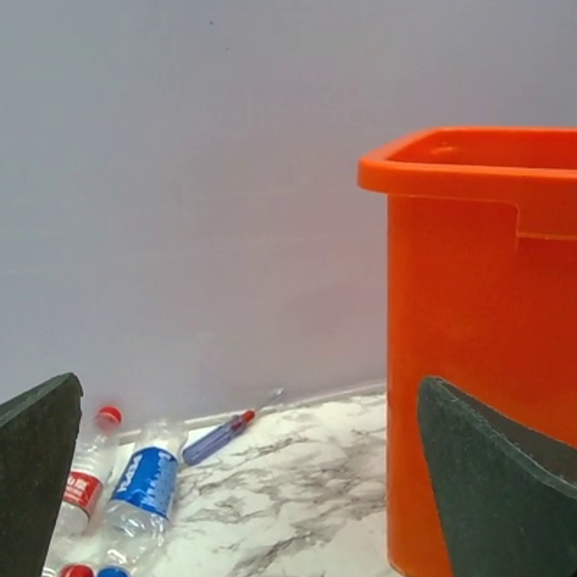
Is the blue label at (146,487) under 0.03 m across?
nope
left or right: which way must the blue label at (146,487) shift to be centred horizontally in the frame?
right
